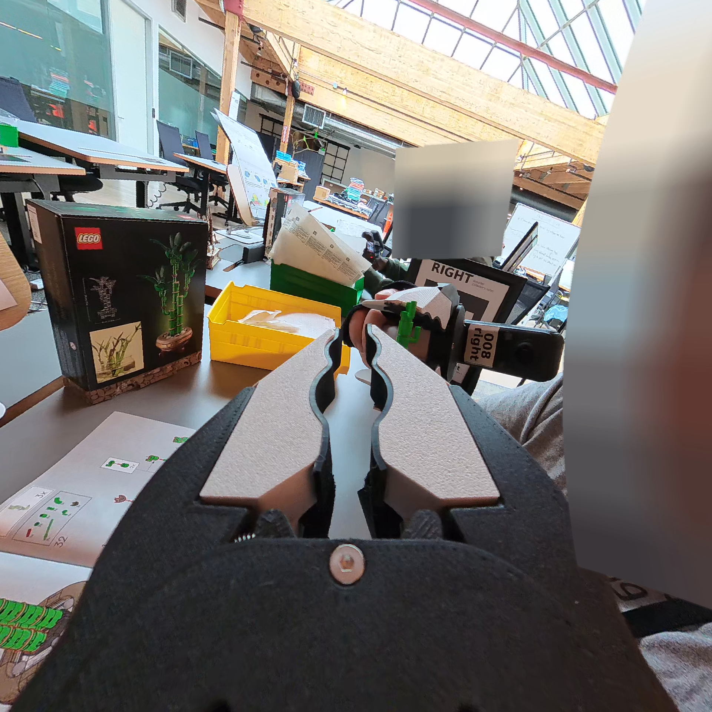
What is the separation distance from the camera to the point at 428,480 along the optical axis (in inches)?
2.65

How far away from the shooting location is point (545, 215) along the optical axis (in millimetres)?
3468

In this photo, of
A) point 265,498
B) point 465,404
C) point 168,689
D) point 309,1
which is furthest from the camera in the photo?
point 309,1

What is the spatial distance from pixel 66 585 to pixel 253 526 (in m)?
0.35

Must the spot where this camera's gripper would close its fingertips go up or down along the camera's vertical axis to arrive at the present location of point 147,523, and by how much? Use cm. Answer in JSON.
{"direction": "down", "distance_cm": 4.8}

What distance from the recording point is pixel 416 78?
499.0 cm

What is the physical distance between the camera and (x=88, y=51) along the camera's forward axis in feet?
13.37

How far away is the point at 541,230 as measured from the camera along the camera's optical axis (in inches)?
139.94

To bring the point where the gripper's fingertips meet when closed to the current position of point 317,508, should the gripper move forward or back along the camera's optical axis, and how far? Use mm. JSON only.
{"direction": "forward", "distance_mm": 249}

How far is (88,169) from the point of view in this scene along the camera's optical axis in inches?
74.69

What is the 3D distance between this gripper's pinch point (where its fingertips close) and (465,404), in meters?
0.08

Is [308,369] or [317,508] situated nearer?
[308,369]

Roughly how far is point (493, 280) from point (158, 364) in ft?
2.17

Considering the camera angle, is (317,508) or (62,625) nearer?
(62,625)

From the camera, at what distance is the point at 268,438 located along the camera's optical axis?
7.8 centimetres

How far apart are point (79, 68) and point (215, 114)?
16.826 ft

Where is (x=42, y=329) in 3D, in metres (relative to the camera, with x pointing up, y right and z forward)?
(0.046, -0.558, 0.531)

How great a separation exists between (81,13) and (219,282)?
6045 mm

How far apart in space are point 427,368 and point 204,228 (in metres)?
0.49

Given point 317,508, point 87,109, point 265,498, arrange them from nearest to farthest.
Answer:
point 265,498 → point 317,508 → point 87,109

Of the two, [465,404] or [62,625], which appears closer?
[465,404]

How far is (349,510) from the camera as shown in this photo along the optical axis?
0.42 m

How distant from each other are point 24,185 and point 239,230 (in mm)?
1126

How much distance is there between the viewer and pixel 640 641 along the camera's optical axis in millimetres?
235

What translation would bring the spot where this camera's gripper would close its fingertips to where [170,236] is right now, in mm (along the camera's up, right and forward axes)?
(156, -265, 274)

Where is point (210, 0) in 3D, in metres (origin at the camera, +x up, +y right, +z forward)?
(5.686, -2.320, 4.773)

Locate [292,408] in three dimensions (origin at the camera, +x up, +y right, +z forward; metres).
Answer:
(-0.015, -0.018, 0.087)
